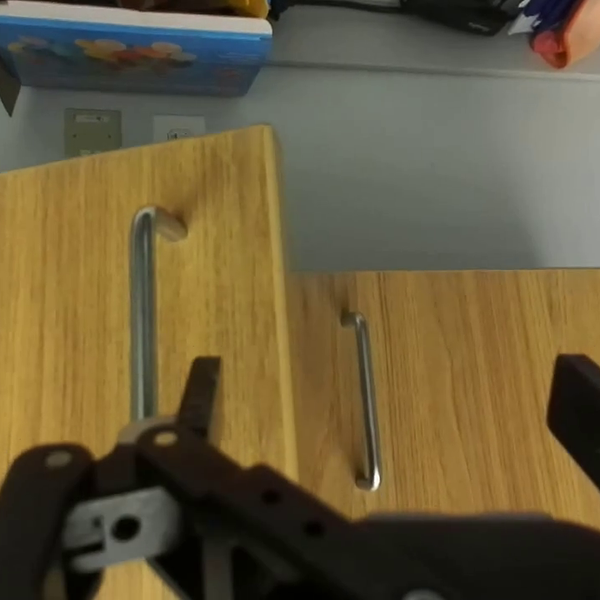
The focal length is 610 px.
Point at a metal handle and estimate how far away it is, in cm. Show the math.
Position in the image: (355, 322)
Opposite edges: (353, 312), (371, 490)
Size in the image = √((371 - 353)² + (490 - 312)²) = 179 px
Actual size ≈ 10.6 cm
Depth = focal length × actual size / size in the image = 610 × 10.6 / 179 = 36.1 cm
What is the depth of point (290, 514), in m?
0.09
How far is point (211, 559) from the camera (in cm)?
9.7
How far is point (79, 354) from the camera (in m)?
0.23
